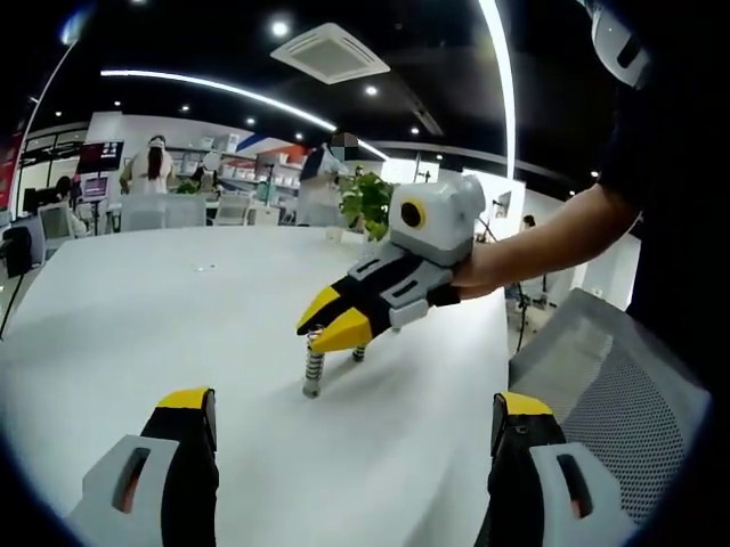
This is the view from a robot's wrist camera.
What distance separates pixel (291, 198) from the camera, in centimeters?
508.6 cm
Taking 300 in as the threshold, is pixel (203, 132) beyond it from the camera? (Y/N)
N
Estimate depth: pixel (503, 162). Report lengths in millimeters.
3861 mm
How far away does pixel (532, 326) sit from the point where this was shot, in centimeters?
294.9 cm
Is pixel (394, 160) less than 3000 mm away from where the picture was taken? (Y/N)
N
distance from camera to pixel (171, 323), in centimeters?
24.0 cm
